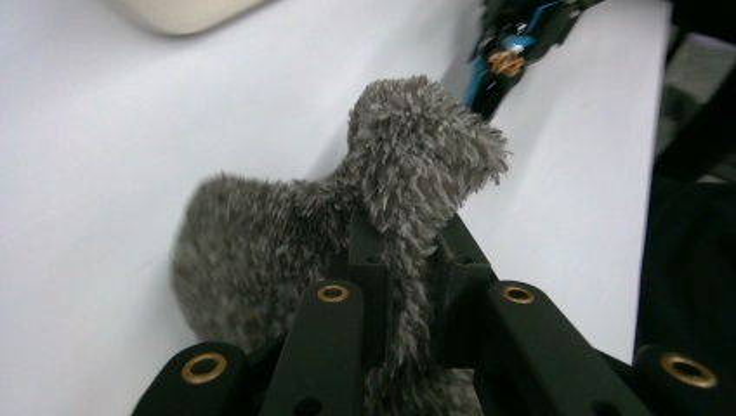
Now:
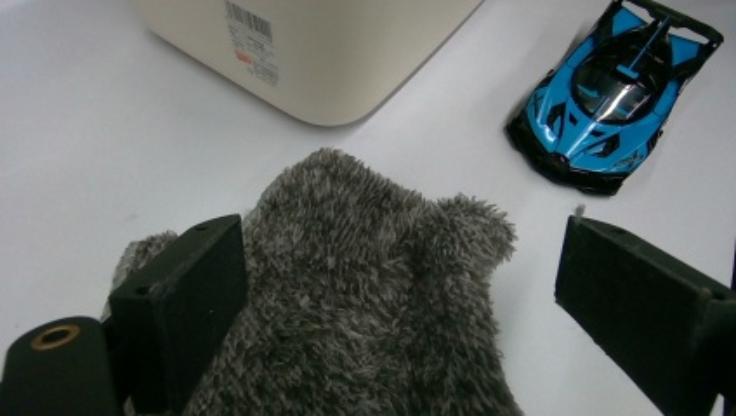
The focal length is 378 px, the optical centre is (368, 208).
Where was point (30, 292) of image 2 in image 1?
[36, 365]
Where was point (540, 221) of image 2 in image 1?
[491, 233]
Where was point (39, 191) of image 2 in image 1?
[19, 262]
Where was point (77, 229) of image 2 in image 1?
[69, 296]
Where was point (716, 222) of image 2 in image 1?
[627, 217]
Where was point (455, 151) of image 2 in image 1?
hidden
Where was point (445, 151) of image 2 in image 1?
hidden
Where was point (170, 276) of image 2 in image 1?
on the gripper
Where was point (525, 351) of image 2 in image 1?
hidden
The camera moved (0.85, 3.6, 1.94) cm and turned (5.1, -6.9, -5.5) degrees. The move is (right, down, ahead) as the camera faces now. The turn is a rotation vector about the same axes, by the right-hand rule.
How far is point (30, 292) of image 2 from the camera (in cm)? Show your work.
Same point in image 1: (36, 365)
Lens distortion: small
Without the rotation = (36, 365) rotated by (-5.1, 6.9, 5.5) degrees = (86, 360)
Disparity in y = 360 - 292 = 68 px
Pixels from centre = 360 - 208 = 152 px
Depth = (focal length * move down - pixels from centre * move ahead) / disparity = (378 * 3.6 - 152 * 1.94) / 68 = (1360.8 - 294.88) / 68 = 1065.92 / 68 = 15.7 cm
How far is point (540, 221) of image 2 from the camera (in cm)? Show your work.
Same point in image 1: (491, 233)
Lens distortion: small
Without the rotation = (491, 233) rotated by (-5.1, 6.9, 5.5) degrees = (541, 284)
Disparity in y = 284 - 221 = 63 px
Pixels from centre = 284 - 208 = 76 px
Depth = (focal length * move down - pixels from centre * move ahead) / disparity = (378 * 3.6 - 76 * 1.94) / 63 = (1360.8 - 147.44) / 63 = 1213.36 / 63 = 19.3 cm
